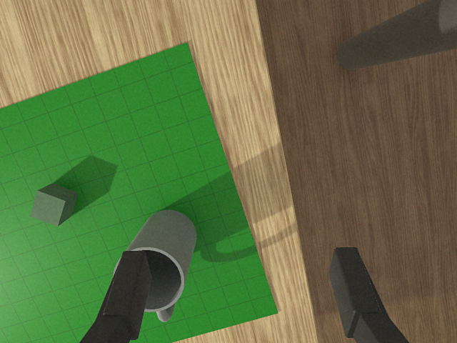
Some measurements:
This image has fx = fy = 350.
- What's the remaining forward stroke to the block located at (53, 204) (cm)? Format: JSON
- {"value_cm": 21.5}
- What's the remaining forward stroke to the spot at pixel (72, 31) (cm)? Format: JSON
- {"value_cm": 32.8}
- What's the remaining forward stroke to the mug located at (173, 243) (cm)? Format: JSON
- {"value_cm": 15.7}
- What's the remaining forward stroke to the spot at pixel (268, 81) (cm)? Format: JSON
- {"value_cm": 30.3}
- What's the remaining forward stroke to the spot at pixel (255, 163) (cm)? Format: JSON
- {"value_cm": 26.3}
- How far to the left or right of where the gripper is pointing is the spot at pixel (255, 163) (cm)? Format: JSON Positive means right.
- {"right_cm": 2.8}
